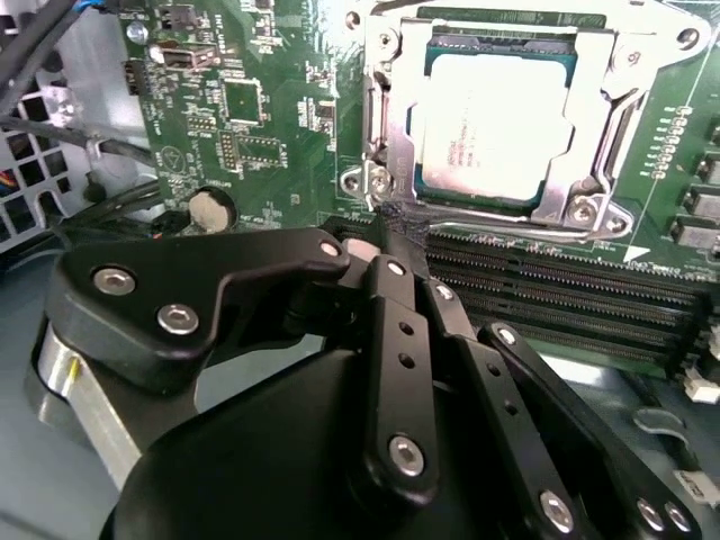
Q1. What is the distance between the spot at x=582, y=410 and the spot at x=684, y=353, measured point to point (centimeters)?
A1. About 8.4 centimeters apart.

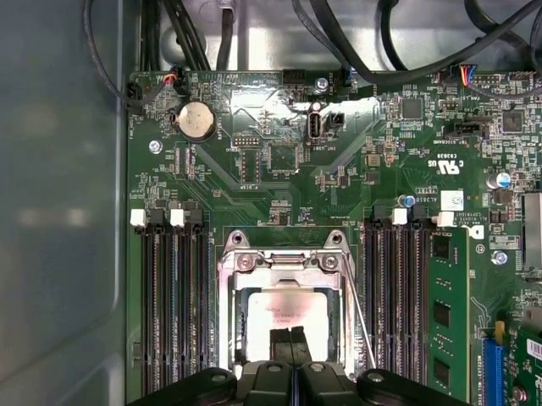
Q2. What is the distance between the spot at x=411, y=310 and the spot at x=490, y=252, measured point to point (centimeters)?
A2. About 5.8 centimeters apart.

